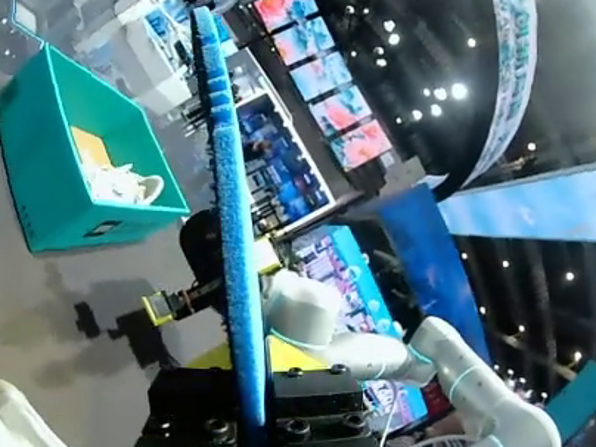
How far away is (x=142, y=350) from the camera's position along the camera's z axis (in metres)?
0.464

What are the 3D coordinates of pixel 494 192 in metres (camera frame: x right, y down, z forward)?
(3.204, -0.497, 4.320)

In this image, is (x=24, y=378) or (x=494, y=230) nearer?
(x=24, y=378)

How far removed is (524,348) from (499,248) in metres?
2.485

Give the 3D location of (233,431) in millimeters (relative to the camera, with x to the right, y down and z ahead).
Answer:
(-15, 51, 63)

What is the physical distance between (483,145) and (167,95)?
17.756 feet

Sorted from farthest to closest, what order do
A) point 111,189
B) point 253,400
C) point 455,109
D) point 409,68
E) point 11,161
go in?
point 409,68 > point 455,109 > point 111,189 > point 11,161 > point 253,400

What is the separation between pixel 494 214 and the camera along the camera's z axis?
4508mm

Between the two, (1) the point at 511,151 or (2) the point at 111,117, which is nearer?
(2) the point at 111,117

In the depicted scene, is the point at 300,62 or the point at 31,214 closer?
the point at 31,214

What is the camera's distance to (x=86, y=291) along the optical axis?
39.7cm

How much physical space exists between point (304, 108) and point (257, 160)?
5.038 feet

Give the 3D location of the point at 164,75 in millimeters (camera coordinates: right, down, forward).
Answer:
(-2098, -2389, 4288)

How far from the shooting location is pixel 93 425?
26.7 centimetres

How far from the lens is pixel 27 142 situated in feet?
0.998

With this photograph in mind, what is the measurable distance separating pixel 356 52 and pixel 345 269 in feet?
18.967

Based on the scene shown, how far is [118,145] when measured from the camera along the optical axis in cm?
66.6

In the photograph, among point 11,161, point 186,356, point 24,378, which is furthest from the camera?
point 186,356

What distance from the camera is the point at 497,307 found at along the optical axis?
18.506ft

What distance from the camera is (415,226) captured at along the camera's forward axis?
236.0 cm

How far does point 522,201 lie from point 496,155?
37.36 inches

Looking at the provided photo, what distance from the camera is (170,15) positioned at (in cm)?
430.5

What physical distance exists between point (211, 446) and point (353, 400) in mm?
36
